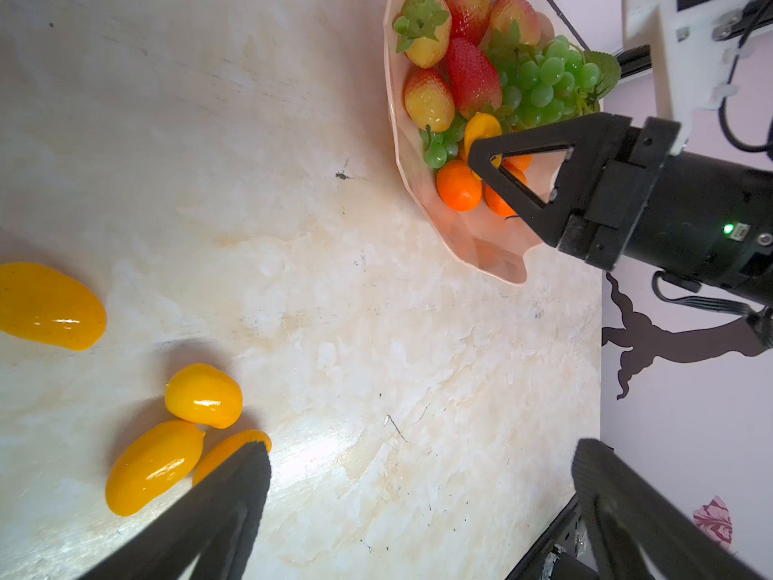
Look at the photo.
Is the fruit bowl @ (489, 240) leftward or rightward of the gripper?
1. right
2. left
1

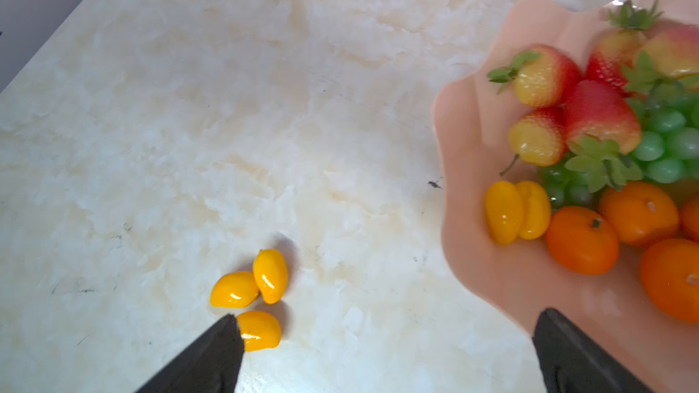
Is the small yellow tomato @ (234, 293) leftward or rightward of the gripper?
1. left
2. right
1

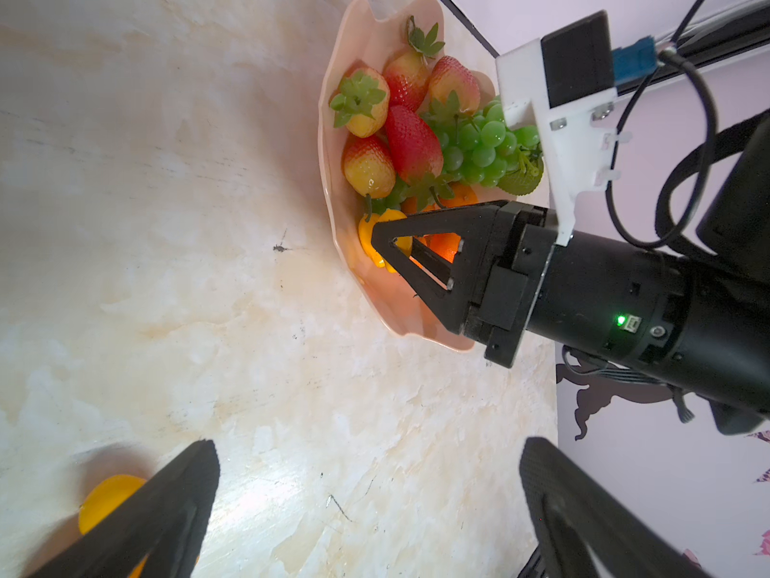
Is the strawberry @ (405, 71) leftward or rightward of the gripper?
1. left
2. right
2

